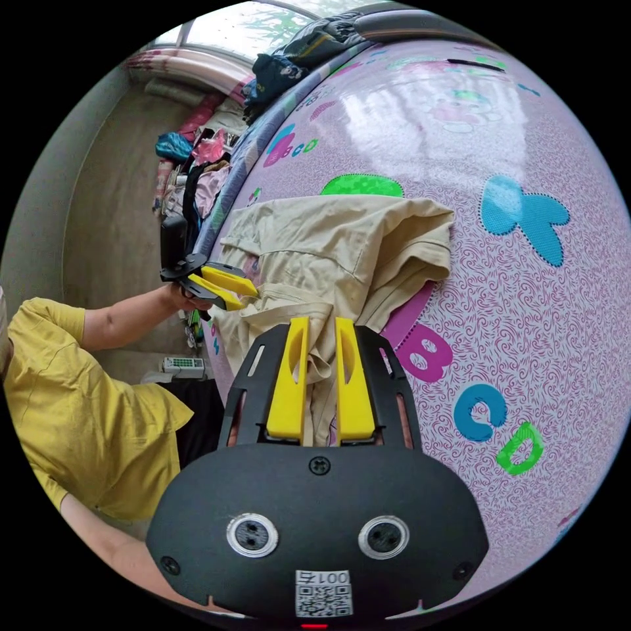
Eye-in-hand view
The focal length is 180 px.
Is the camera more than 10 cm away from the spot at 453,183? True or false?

true

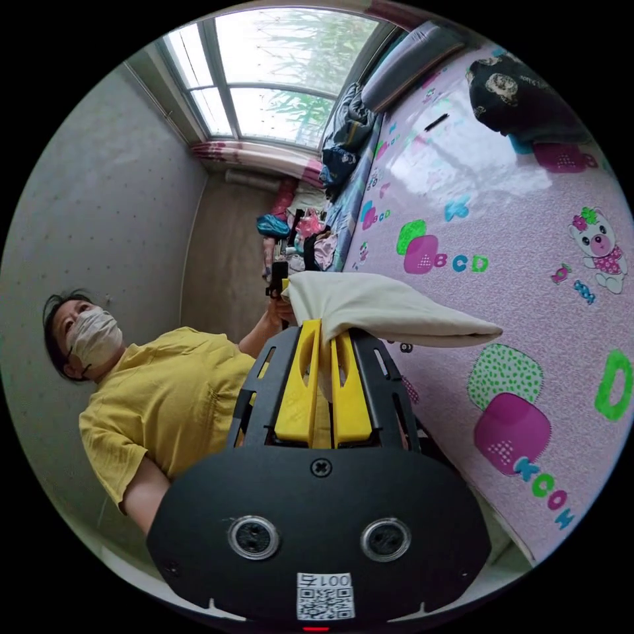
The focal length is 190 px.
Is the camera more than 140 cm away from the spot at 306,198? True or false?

true

